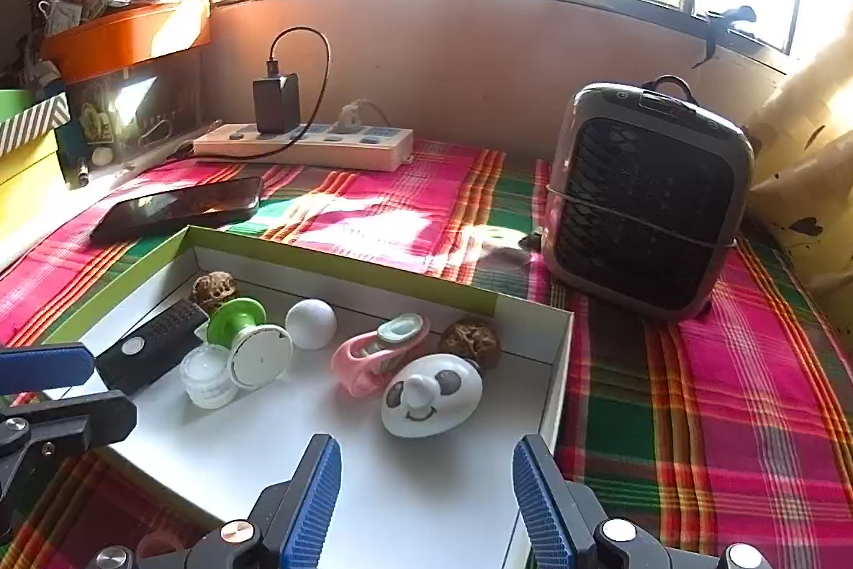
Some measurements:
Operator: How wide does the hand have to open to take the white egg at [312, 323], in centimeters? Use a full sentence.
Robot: The breadth of the white egg at [312, 323] is about 2.6 cm.
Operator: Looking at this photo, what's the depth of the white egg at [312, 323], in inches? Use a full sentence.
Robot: Seen from the camera, the white egg at [312, 323] lies at a depth of 8.3 in.
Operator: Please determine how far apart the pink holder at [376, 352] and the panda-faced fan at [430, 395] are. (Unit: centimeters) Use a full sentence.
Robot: The distance of the pink holder at [376, 352] from the panda-faced fan at [430, 395] is about 3.5 cm.
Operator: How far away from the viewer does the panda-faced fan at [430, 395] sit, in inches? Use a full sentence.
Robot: From the viewpoint of this photo, the panda-faced fan at [430, 395] is 6.9 in away.
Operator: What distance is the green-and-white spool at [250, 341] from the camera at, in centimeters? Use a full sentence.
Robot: Seen from the camera, the green-and-white spool at [250, 341] lies at a depth of 18.6 cm.
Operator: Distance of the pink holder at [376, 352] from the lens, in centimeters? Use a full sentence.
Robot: The camera is separated from the pink holder at [376, 352] by 19.6 cm.
